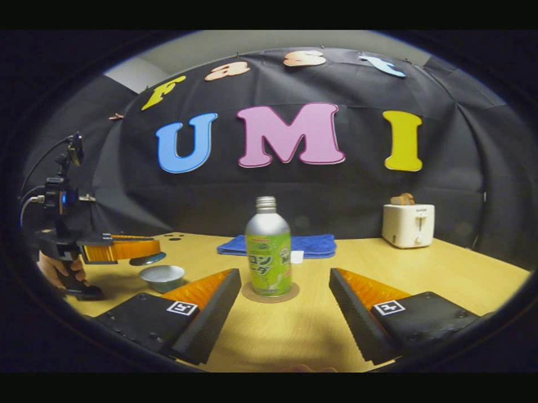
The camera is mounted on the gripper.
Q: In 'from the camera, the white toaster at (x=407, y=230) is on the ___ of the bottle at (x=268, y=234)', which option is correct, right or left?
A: right
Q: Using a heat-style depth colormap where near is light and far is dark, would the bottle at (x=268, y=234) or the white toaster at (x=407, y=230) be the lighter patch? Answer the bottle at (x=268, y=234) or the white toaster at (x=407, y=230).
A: the bottle
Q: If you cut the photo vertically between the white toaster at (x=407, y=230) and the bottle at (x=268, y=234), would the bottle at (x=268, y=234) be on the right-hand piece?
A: no
